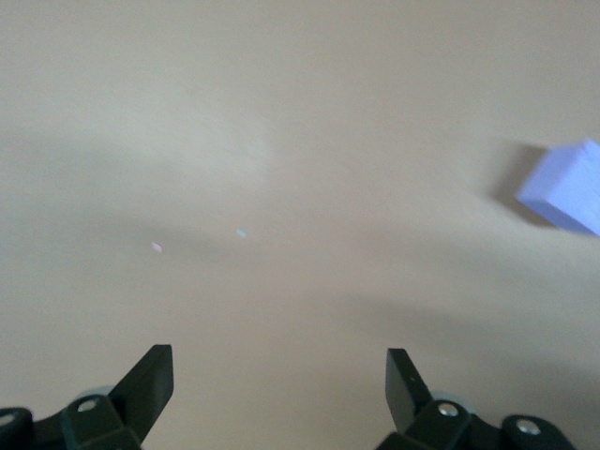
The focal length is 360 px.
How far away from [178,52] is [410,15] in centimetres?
24.8

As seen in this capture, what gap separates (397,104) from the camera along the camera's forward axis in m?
0.377

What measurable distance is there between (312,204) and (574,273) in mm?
283

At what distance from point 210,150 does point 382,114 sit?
190mm

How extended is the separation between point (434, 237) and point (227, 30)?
0.313 m

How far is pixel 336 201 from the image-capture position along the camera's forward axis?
1.288 ft

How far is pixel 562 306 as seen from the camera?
38.0 centimetres

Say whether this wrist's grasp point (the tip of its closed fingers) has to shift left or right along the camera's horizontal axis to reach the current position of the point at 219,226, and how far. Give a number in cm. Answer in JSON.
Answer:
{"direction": "left", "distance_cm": 8.3}

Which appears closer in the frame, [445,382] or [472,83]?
[472,83]

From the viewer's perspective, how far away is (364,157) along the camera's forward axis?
1.264 feet

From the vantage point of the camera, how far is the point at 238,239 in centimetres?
40.7

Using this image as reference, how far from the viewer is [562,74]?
0.360 metres

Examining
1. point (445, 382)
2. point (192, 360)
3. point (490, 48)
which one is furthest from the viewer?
point (192, 360)

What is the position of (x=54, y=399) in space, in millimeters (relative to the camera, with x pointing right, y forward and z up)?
(-309, 449, -213)

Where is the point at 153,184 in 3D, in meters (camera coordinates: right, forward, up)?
(-0.169, 0.410, 0.051)

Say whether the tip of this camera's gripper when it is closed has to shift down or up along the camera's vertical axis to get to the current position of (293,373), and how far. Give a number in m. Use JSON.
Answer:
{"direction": "down", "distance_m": 0.103}

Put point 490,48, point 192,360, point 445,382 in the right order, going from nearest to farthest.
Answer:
point 490,48, point 445,382, point 192,360

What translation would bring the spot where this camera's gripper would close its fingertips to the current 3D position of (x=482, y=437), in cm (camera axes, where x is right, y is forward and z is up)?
(6.0, -6.4, 0.4)

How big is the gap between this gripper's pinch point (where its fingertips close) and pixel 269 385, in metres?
0.283

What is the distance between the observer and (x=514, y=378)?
392 millimetres

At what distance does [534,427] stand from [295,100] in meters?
0.354

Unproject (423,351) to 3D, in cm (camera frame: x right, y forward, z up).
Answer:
(13.3, 39.9, -13.4)

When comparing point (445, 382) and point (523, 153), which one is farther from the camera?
point (445, 382)

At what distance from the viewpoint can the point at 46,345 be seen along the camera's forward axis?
443 mm

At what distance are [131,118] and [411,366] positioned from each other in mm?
398

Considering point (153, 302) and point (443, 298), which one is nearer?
point (443, 298)

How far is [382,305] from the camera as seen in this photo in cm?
39.8
